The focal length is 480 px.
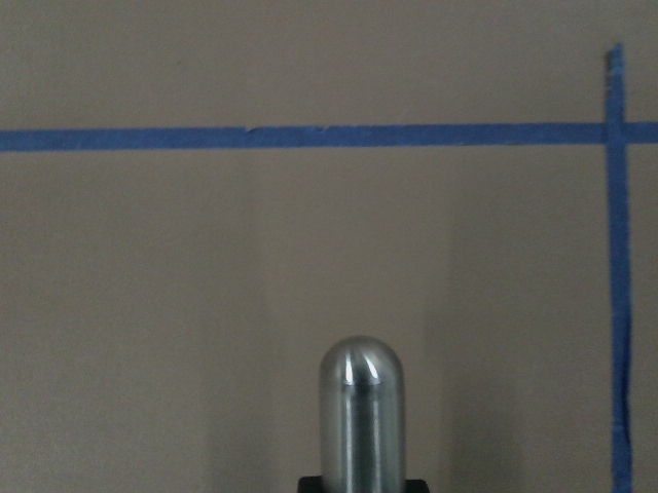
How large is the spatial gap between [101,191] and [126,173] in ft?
0.047

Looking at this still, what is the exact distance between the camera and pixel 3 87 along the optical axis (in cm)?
21.2

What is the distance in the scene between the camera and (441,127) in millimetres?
217

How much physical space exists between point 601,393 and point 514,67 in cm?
15.7

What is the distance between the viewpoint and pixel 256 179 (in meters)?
0.216

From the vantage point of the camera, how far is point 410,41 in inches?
8.51

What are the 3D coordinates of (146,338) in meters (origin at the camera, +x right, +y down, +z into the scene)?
(-0.083, 0.040, 0.217)

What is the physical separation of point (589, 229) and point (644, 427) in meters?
0.096

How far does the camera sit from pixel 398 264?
0.716 feet

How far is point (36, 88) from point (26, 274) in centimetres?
8.3

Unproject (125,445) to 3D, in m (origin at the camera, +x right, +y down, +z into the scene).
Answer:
(-0.093, 0.090, 0.218)

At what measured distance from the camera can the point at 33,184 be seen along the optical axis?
21.4 cm

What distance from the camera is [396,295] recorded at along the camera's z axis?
219mm

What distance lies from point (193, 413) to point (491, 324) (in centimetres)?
14.3

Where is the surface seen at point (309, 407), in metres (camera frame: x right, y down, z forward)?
(-0.009, 0.072, 0.219)

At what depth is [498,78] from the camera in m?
0.217

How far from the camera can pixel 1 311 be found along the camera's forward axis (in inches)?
8.47

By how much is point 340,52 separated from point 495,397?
0.567 feet
